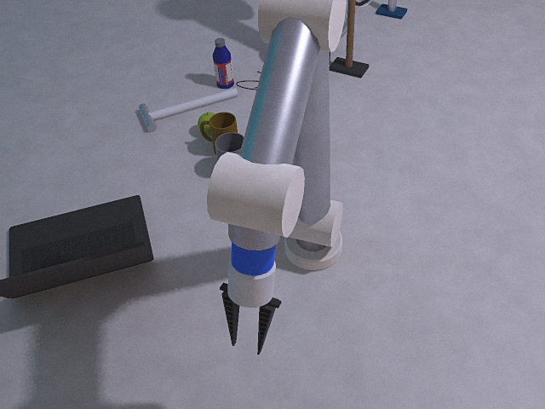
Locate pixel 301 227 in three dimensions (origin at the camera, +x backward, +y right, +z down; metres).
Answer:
(-1.257, 0.063, 0.050)

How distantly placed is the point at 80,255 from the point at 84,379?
0.319m

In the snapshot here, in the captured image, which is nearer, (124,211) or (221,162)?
(221,162)

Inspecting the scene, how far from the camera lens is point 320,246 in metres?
1.310

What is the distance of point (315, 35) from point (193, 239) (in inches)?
26.91

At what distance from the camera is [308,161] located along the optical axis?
3.612 ft

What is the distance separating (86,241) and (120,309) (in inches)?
8.67

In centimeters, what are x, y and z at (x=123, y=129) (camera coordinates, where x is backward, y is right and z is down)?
(-171.8, -43.2, -21.9)

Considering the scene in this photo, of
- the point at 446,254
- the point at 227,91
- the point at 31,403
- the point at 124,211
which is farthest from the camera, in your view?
the point at 227,91

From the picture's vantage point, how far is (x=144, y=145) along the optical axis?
5.452 feet

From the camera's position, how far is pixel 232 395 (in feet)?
3.701

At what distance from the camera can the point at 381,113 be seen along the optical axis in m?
1.701

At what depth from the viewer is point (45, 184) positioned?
157.2 cm

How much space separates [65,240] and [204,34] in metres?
0.977

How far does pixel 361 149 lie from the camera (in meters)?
1.598

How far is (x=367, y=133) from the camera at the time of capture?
1.644 meters

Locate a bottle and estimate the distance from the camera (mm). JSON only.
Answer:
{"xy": [222, 65], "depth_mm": 1767}

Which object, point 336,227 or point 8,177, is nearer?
point 336,227
